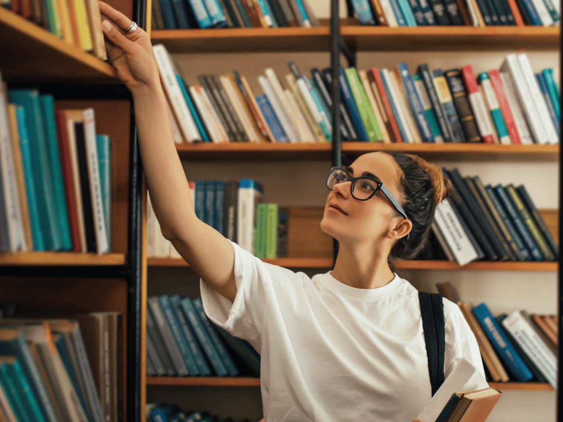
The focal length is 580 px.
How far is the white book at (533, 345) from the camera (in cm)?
209.6
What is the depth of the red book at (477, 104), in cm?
213.7
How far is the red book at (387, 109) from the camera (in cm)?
216.4
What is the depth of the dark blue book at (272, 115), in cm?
220.3
